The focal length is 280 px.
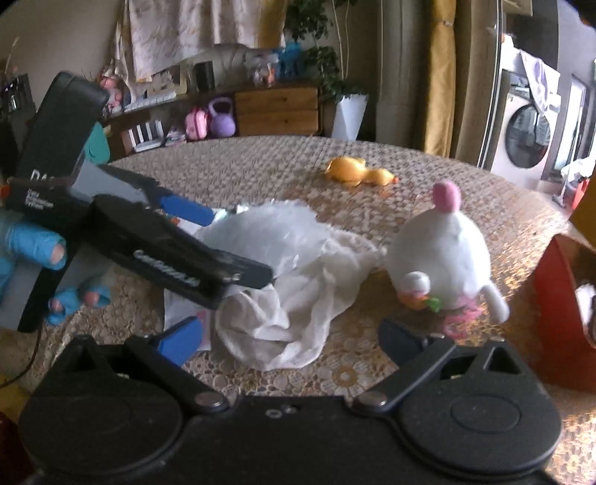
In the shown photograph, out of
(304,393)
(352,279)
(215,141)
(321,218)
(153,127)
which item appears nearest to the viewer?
(304,393)

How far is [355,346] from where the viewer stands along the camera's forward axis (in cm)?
22.0

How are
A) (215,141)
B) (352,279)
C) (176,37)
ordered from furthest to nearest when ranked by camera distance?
(176,37)
(215,141)
(352,279)

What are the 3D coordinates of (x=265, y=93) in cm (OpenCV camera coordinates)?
(-16.3, -94.1, 142.2)

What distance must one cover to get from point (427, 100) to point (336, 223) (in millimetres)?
1377

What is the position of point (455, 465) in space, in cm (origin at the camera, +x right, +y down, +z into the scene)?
(3.3, 4.3, 3.6)

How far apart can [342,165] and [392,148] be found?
0.719 ft

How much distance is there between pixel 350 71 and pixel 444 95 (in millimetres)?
627

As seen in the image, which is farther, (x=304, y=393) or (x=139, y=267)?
(x=304, y=393)

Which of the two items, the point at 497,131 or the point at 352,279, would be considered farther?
the point at 497,131

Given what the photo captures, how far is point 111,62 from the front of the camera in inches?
51.47

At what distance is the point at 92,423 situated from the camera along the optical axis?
0.042 meters

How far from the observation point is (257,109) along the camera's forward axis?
148.8 centimetres

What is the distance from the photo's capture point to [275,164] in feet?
1.634

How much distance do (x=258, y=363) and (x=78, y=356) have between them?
0.482 feet

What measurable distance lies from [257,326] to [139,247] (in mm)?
114

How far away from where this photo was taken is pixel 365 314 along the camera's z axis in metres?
0.244

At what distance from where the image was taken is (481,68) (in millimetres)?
967

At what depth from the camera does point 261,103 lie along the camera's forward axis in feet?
4.799

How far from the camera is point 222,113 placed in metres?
1.545

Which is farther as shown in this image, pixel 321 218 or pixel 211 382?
pixel 321 218

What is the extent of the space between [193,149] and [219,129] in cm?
111.9

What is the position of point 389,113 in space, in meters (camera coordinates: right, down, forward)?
(0.601, -0.876, 1.497)
